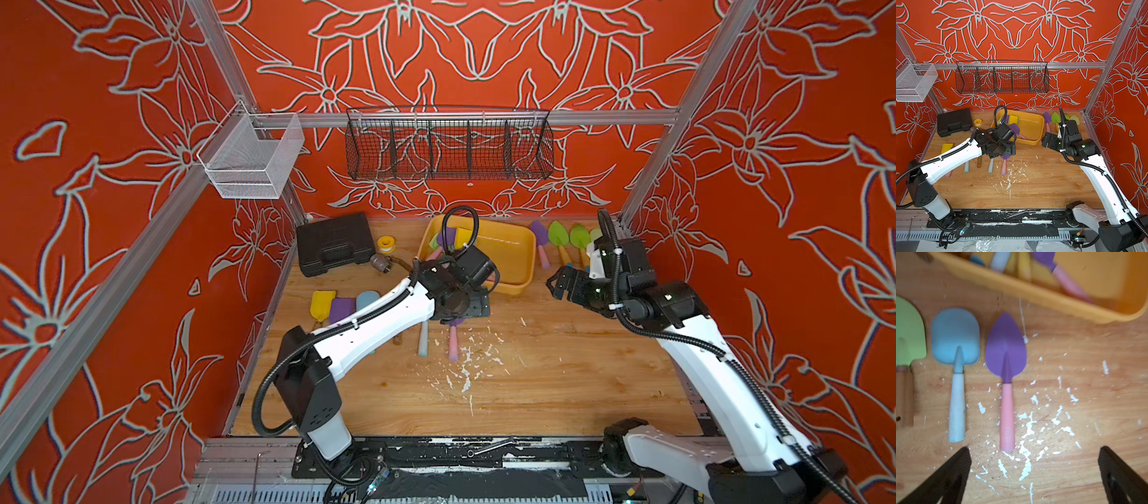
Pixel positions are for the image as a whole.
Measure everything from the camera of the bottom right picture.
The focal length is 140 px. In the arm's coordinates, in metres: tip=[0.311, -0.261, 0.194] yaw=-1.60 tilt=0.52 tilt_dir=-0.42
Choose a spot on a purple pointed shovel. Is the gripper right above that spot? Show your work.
Purple pointed shovel: at (1006, 354)
Where the gripper would land: (1014, 405)
Offset right in the image ≈ -0.013 m
Offset up in the image ≈ 0.084 m
Image right, in the arm's axes = (cos(yaw), sin(yaw)) = (cos(-1.60), sin(-1.60)) = (-0.029, -1.000)
Image up, in the arm's axes = (-sin(yaw), cos(yaw)) = (1.000, -0.029)
Move = offset right · image right + offset up · image up = -0.013 · (-0.029, -1.000) + 0.084 · (1.000, -0.029) = (0.084, 0.011) m
Target = tip + move = (0.311, -0.261) + (0.084, 0.011) = (0.395, -0.250) m
Length of the move = √(0.084² + 0.011²) = 0.085 m
Lined up (within 0.02 m)? 0.085 ≥ 0.02, so no
